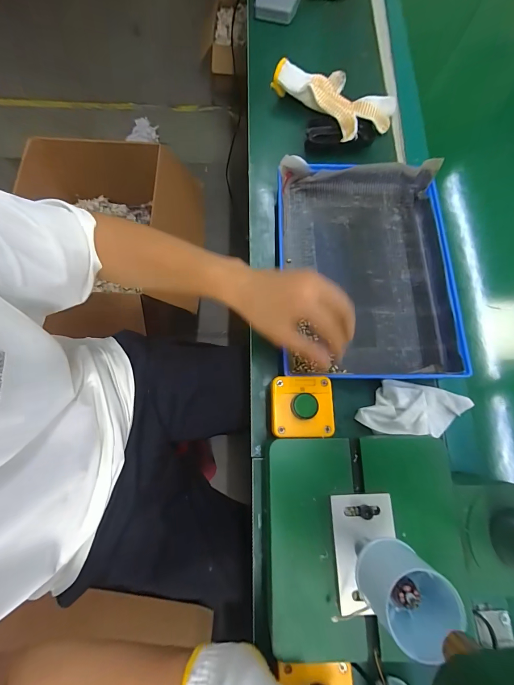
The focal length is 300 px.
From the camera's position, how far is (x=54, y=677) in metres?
0.310

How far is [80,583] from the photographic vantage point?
45.1 centimetres

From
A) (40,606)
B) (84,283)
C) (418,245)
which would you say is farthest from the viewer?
(40,606)

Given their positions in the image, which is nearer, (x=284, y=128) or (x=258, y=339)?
(x=258, y=339)

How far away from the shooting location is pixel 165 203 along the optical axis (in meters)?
0.996

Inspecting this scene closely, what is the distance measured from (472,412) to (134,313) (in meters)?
0.758

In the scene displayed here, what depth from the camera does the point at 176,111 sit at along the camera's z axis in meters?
1.515

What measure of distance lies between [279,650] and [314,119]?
2.297 feet

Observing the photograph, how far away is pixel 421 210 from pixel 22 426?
23.54 inches

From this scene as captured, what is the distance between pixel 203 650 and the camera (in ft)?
1.044

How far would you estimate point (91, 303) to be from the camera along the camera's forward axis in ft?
2.547

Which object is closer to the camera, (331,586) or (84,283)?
(331,586)

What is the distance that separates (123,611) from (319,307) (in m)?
0.798

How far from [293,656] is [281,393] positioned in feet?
0.772

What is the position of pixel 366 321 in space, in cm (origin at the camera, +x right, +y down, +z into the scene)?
(15.3, -3.0, 42.7)

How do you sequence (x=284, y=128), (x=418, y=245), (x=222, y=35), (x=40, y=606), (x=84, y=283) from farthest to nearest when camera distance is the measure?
(x=222, y=35), (x=40, y=606), (x=284, y=128), (x=418, y=245), (x=84, y=283)

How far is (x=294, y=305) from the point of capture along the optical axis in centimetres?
31.4

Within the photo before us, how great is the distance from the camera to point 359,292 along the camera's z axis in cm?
43.8

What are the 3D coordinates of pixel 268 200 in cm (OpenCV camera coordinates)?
(1.8, -23.0, 48.6)

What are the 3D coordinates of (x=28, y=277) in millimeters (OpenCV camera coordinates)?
(-214, -61, 278)

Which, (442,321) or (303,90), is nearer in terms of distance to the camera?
(442,321)

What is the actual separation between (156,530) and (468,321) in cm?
57.1

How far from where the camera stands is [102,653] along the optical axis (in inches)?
12.96
